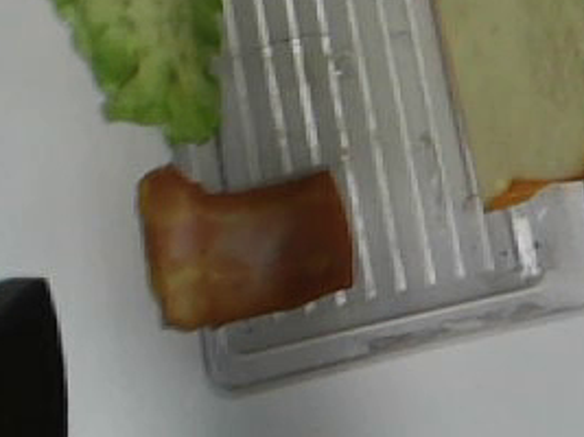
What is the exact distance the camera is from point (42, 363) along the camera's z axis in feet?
0.391

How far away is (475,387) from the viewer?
15.37 inches

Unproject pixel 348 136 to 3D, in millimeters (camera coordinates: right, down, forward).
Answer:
(20, -29, 391)

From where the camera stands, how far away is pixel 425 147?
394 millimetres

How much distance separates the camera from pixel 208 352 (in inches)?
13.37

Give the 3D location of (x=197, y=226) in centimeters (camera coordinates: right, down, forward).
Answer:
(-2.9, 0.2, 34.0)

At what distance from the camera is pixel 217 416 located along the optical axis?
0.381 meters

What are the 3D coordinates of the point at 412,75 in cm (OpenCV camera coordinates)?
(4.4, -5.2, 39.5)

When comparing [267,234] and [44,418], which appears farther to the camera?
[267,234]

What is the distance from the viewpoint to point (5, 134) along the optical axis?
379 millimetres

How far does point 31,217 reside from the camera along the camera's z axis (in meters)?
0.379

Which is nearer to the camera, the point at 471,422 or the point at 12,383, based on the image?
the point at 12,383

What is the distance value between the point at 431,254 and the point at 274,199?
6.0 cm

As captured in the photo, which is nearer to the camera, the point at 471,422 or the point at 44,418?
the point at 44,418

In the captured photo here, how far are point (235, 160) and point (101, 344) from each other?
7.5 centimetres

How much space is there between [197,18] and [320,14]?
4.9 cm

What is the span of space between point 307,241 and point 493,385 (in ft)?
0.277

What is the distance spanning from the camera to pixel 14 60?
1.251 feet

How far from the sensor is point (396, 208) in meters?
0.391

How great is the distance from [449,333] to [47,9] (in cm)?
18.2

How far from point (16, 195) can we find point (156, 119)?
85 millimetres
